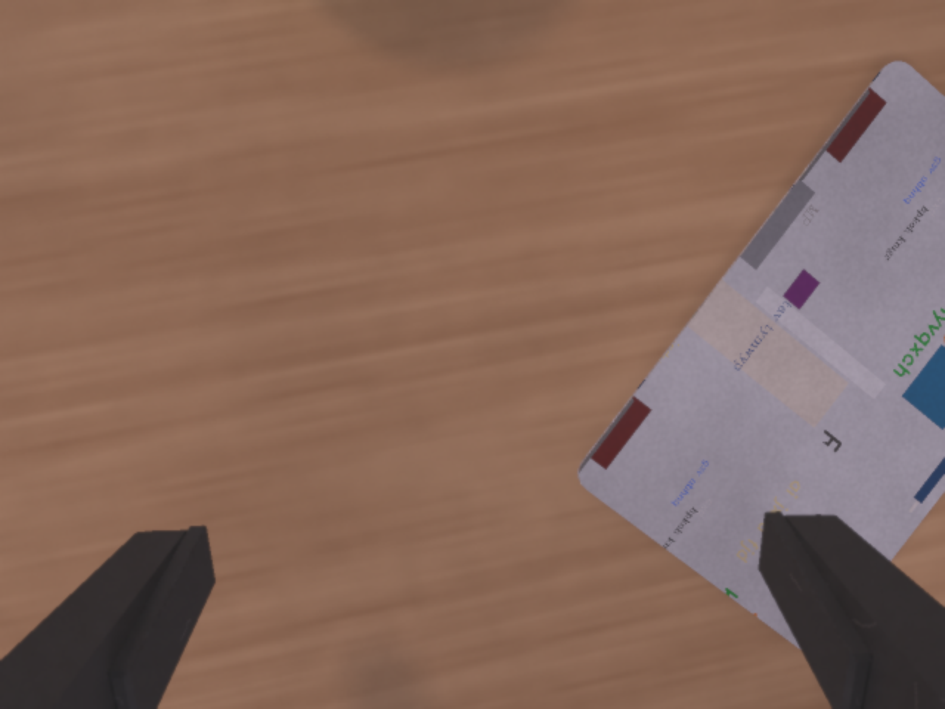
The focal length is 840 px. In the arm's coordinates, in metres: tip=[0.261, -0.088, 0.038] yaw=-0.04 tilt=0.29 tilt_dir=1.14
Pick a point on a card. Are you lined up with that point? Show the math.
Card: pixel (805, 362)
Going straight down, the gripper lands at: (459, 476)
Error right in the picture ≈ 0.057 m
Error up in the picture ≈ 0.016 m
Picture right, in the arm's axes = (cos(yaw), sin(yaw)) = (cos(-0.04), sin(-0.04)) = (0.999, -0.040)
Picture up, in the arm's axes = (-sin(yaw), cos(yaw)) = (0.040, 0.999)
Move = error right * picture right + error up * picture up = 0.057 * (0.999, -0.040) + 0.016 * (0.040, 0.999) = (0.058, 0.014) m
New position = tip + move = (0.261, -0.088) + (0.058, 0.014) = (0.319, -0.074) m
Distance to move = sqrt(0.058^2 + 0.014^2) = 0.060 m
Lined up (within 0.02 m)? 0.060 >= 0.02, so no
